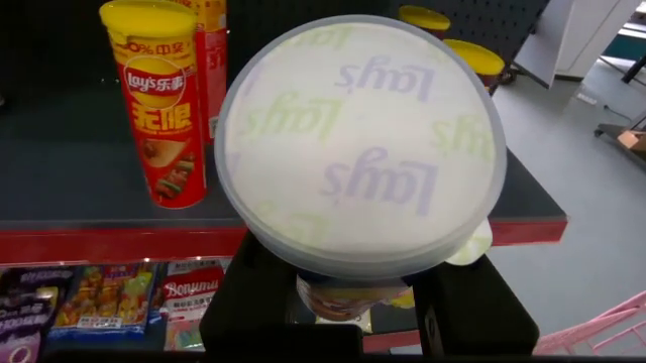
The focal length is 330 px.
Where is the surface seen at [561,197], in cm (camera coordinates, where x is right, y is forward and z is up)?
(156.5, 216.3, -9.0)

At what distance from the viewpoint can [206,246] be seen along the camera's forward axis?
1.249 feet

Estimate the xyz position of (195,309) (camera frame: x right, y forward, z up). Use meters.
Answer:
(-0.264, 0.683, -0.261)

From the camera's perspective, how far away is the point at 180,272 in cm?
73.5

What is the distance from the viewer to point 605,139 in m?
2.777

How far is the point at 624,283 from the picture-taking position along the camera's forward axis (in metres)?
1.741

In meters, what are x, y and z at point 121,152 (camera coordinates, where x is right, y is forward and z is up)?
(-0.270, 0.442, 0.041)

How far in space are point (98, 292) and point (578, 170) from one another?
292.6 cm

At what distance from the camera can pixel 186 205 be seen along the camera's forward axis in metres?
0.386

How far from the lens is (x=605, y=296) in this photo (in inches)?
64.97

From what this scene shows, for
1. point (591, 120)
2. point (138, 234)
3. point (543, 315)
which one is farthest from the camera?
point (591, 120)

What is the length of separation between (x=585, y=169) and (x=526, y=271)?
1319 mm

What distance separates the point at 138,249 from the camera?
0.364 metres

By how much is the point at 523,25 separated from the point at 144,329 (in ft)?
3.092

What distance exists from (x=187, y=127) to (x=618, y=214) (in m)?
2.736

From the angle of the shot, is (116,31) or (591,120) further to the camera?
(591,120)

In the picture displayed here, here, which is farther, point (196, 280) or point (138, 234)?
point (196, 280)

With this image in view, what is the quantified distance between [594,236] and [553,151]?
831 millimetres

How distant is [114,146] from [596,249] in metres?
2.369

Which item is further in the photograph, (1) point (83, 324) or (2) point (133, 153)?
(1) point (83, 324)

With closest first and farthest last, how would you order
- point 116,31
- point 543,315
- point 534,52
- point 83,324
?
point 116,31
point 83,324
point 534,52
point 543,315

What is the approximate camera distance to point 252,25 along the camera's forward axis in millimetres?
536

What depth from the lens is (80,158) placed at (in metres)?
0.422
